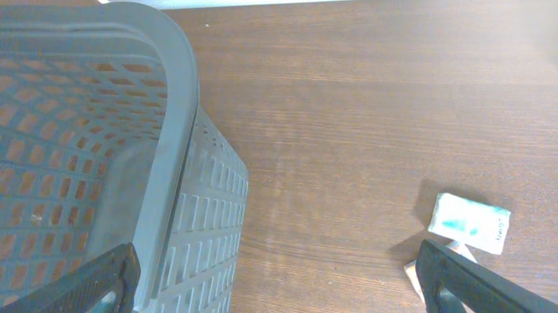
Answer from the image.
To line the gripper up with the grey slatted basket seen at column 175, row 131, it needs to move 5.6 centimetres to the left.
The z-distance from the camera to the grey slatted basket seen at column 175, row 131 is 15.2 centimetres.
